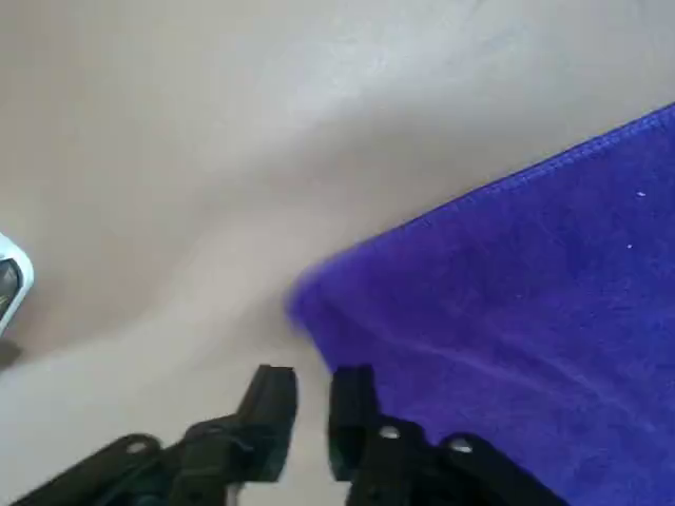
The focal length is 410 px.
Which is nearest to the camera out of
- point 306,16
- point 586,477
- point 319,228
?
point 306,16

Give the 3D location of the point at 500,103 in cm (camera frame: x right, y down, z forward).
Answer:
(7.1, -6.8, 17.9)

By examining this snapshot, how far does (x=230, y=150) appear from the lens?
0.20 m

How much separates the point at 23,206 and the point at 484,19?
256 millimetres

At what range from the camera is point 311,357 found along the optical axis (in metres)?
0.23

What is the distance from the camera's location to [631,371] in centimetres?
21.7

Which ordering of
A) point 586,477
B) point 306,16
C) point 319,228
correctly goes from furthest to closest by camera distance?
point 586,477 > point 319,228 > point 306,16

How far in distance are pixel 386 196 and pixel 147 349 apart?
17.2cm

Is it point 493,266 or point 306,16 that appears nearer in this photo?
point 306,16

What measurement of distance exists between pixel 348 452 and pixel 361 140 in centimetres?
13.7

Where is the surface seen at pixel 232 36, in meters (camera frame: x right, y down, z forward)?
(-0.049, -0.101, 0.185)

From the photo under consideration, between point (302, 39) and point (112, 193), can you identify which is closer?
point (302, 39)

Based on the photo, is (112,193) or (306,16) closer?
(306,16)

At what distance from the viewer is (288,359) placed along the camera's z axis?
23.7cm

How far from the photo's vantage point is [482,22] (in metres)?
0.17

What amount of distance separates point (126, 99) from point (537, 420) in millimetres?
284

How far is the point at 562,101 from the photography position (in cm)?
17.6

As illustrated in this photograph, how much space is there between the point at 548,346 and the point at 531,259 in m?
0.05

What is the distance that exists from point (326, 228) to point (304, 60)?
79 millimetres

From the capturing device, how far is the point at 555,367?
0.23 m

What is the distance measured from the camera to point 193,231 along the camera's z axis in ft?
0.72

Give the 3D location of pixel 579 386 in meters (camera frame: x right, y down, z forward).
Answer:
(0.134, 0.073, 0.227)

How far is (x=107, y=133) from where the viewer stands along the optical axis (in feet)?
0.68
